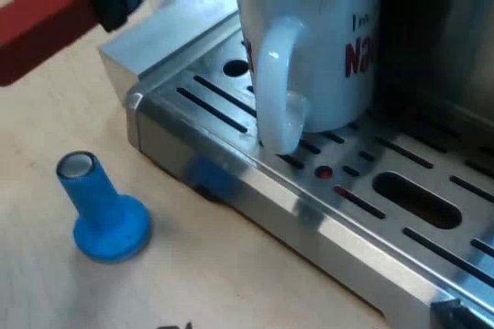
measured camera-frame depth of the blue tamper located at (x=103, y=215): 354 millimeters
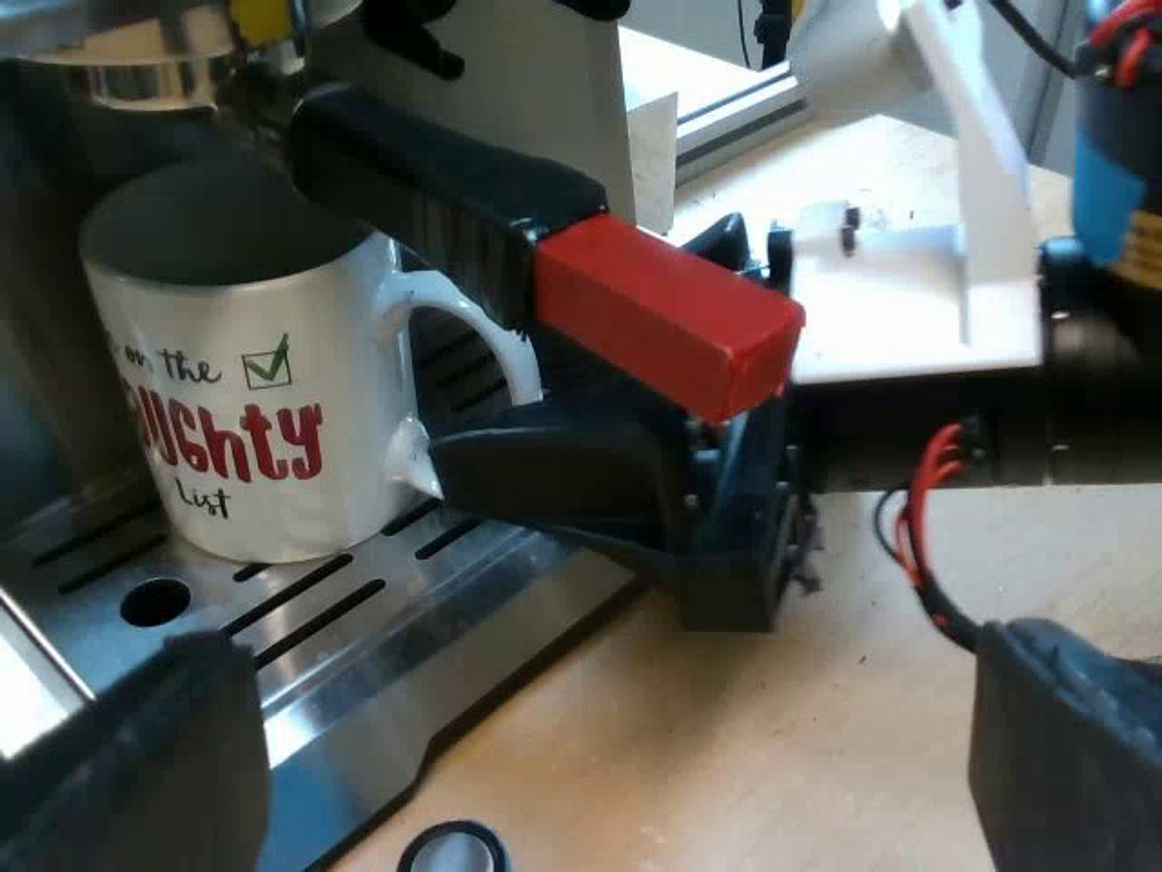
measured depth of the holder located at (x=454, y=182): 204 millimeters
